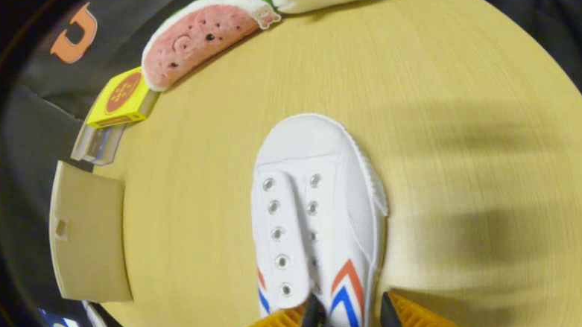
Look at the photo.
Q1. 400 mm — is the point at (206, 292) closer than that to the camera?
A) Yes
B) No
A1. A) Yes

Q2. I'd like the distance from the camera to the point at (515, 142).
A) 121 mm
B) 214 mm
C) 68 mm
D) 39 mm
A2. A) 121 mm

Q3. Checking: how far is the point at (330, 27) from my camera right now?
A) 608 mm
B) 145 mm
C) 297 mm
A3. C) 297 mm

